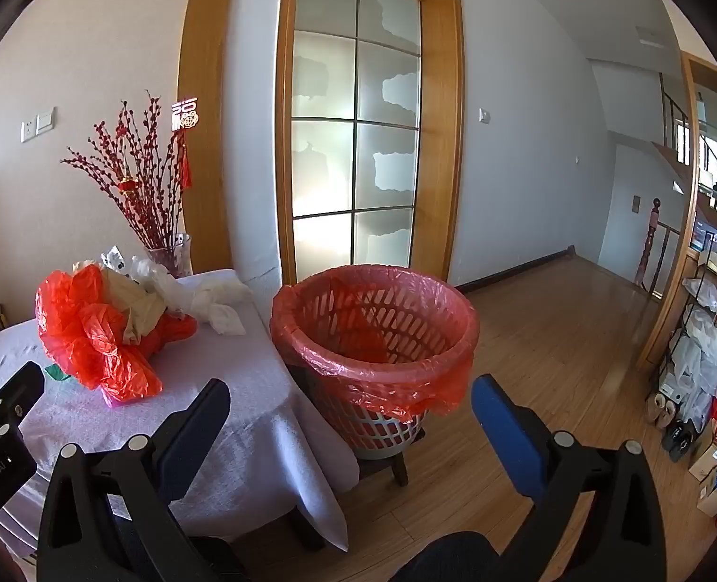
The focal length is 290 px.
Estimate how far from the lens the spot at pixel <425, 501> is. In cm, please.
Depth: 70.8 cm.
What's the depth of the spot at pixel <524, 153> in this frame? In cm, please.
Roughly 174.6 cm.
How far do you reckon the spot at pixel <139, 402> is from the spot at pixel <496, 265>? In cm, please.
Straight line: 226.7 cm.
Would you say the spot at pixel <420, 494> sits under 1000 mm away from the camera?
yes
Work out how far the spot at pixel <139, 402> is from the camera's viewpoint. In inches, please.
The camera is 8.9 in from the spot at pixel <139, 402>.
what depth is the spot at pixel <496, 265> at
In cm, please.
It's roughly 206.0 cm from the lens.
